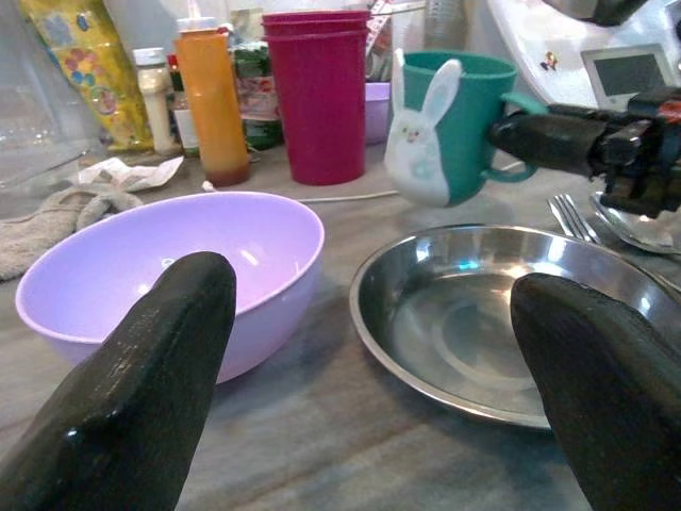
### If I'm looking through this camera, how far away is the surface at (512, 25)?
53.3 cm

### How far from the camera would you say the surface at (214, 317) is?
8.5 cm

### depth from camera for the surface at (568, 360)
7.7 cm

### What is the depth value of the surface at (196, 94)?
41.9 cm

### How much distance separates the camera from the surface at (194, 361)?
7.4 cm

